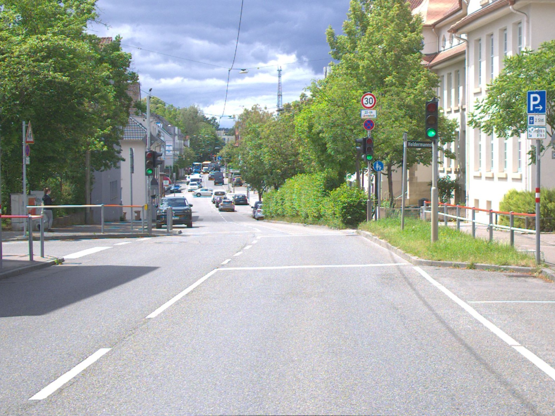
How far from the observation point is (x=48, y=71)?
1777 inches

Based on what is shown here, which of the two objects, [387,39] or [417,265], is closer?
[417,265]

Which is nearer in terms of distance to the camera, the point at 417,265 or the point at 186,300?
the point at 186,300

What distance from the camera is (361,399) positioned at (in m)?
9.01

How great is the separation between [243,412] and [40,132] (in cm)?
3126

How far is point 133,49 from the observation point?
225 feet

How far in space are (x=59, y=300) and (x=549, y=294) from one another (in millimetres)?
7595

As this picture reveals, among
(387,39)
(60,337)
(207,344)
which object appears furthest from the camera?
(387,39)

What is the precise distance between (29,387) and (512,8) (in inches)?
1667

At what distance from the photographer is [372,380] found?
389 inches

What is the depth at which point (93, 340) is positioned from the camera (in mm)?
12811

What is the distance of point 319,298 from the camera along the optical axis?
58.3 ft

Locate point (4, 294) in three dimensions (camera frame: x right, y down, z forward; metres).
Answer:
(-4.57, 1.44, 19.94)

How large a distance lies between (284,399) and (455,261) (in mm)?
14781

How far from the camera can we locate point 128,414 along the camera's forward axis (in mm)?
8380

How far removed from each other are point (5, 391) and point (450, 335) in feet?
17.8

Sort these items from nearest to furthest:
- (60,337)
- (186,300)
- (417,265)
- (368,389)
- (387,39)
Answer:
1. (368,389)
2. (60,337)
3. (186,300)
4. (417,265)
5. (387,39)

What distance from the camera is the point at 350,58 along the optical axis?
2995 inches

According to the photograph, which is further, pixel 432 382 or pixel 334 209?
pixel 334 209

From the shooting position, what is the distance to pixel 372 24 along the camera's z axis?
74.5m

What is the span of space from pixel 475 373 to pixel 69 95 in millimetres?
37966

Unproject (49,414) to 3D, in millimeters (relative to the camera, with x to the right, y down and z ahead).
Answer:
(-1604, 1442, 8369)

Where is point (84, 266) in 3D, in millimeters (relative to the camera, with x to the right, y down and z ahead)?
(-4533, 1359, 27947)
